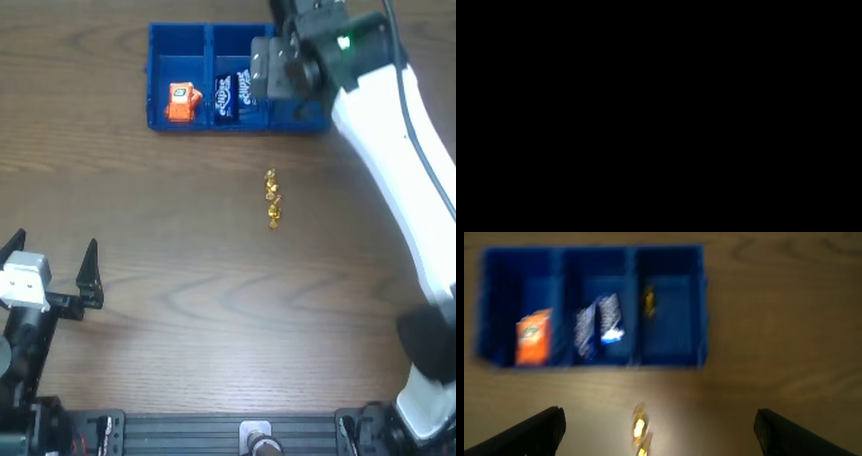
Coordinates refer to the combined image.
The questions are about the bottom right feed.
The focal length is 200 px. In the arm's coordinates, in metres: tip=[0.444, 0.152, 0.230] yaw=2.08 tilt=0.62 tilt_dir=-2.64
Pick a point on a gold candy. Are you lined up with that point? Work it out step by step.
Gold candy: at (648, 301)
Spot straight below the gripper: (661, 382)
Gap right in the image ≈ -0.025 m
Gap up in the image ≈ 0.135 m
Image right, in the arm's axes = (cos(yaw), sin(yaw)) = (cos(2.08), sin(2.08)) = (-0.487, 0.873)
Image up, in the arm's axes = (-sin(yaw), cos(yaw)) = (-0.873, -0.487)
Move = gap right × image right + gap up × image up = -0.025 × (-0.487, 0.873) + 0.135 × (-0.873, -0.487) = (-0.106, -0.088) m
New position = tip + move = (0.444, 0.152) + (-0.106, -0.088) = (0.338, 0.064) m
Length of the move = √((-0.106)² + (-0.088)²) = 0.138 m
Lined up (within 0.02 m)? 0.138 ≥ 0.02, so no
